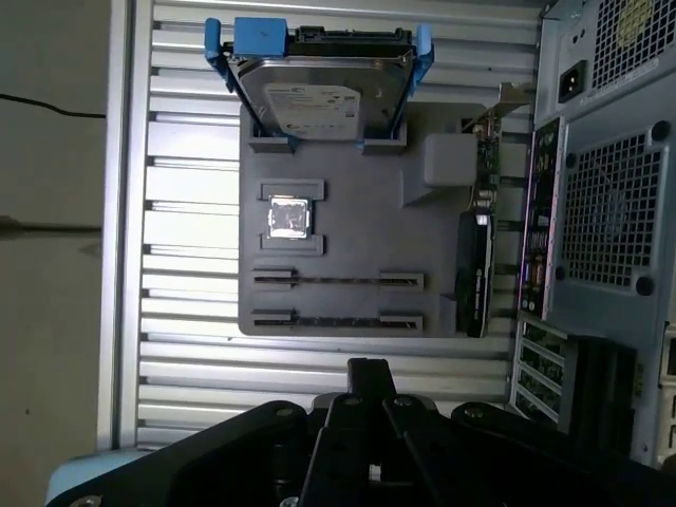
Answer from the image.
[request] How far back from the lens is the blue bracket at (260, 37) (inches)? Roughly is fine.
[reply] about 8 in
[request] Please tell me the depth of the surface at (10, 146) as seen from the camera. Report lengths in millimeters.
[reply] about 1152 mm
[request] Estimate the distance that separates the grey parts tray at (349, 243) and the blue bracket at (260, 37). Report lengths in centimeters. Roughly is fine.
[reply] about 19 cm
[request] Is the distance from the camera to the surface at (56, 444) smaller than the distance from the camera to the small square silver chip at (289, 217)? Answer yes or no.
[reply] no
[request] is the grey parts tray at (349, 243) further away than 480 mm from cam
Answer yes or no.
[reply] no
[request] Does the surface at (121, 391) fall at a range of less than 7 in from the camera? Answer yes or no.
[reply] no
